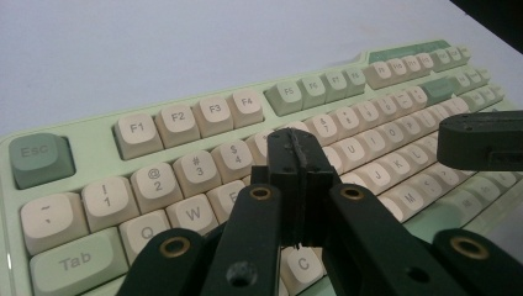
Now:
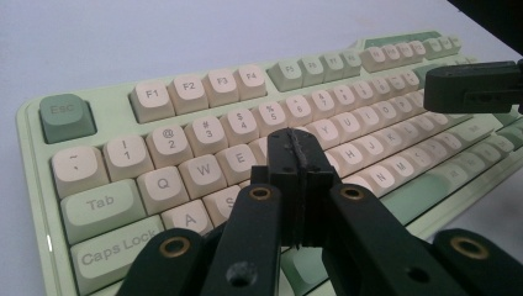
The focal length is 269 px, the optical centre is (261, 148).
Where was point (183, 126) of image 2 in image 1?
[171, 162]
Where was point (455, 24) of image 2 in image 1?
[462, 28]
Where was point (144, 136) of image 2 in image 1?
[129, 175]
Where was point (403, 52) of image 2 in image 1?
[410, 66]
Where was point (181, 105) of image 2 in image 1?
[170, 138]
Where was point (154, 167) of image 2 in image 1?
[139, 212]
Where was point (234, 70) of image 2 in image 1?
[228, 96]
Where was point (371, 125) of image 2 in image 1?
[377, 151]
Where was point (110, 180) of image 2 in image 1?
[89, 230]
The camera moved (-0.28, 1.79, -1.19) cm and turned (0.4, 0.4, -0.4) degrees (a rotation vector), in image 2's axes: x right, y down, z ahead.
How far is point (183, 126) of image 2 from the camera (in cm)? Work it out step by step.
Match in image 1: (171, 162)
Lens distortion: small
Corrected for the turn = (171, 162) rotated by (-0.4, -0.4, 0.4) degrees = (169, 163)
Parallax in y = 163 − 126 = 37 px
Pixels from centre = 163 − 148 = 15 px
Depth = (focal length × move down − pixels from centre × move ahead) ÷ parallax = (269 × 1.79 − 15 × (-1.19)) ÷ 37 = (481.51 − (-17.85)) ÷ 37 = 499.36 ÷ 37 = 13.5 cm
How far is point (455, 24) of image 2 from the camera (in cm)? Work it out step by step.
Match in image 1: (462, 28)
Lens distortion: small
Corrected for the turn = (462, 28) rotated by (-0.4, -0.4, 0.4) degrees = (459, 32)
Parallax in y = 32 − 24 = 8 px, too small to triangulate
Depth by eye ≈ 40.4 cm
